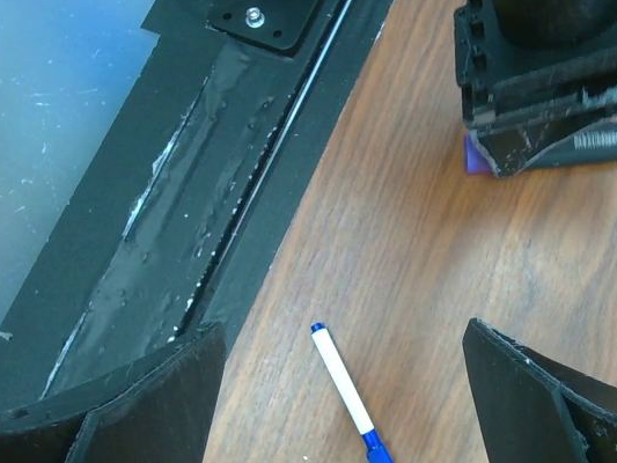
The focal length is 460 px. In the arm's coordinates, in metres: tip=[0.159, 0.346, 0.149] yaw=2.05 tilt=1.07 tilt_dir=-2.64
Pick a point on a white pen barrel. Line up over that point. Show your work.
White pen barrel: pixel (323, 342)
Going straight down, the gripper lands at: (357, 348)
Gap right in the image ≈ -0.021 m
Gap up in the image ≈ 0.004 m
Image right, in the arm's axes = (cos(yaw), sin(yaw)) = (cos(2.05), sin(2.05)) = (-0.461, 0.887)
Image up, in the arm's axes = (-sin(yaw), cos(yaw)) = (-0.887, -0.461)
Move = gap right * image right + gap up * image up = -0.021 * (-0.461, 0.887) + 0.004 * (-0.887, -0.461) = (0.006, -0.020) m
Goal = tip + move = (0.159, 0.346) + (0.006, -0.020) = (0.165, 0.326) m
Distance to move = sqrt(0.006^2 + (-0.020)^2) = 0.021 m
Lined up before moving (within 0.02 m)? 0.021 >= 0.02, so no
